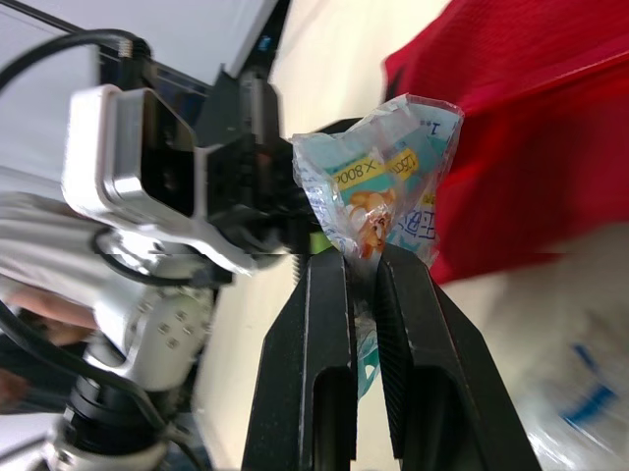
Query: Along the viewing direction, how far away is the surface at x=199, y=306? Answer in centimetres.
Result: 24.8 centimetres
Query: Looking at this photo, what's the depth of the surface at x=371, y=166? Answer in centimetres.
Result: 9.0 centimetres
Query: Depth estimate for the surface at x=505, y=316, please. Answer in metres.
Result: 0.169 metres
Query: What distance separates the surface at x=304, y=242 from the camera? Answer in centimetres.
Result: 18.9 centimetres
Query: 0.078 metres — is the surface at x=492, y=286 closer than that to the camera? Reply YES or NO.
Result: NO
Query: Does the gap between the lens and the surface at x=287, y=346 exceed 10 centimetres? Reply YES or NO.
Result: NO
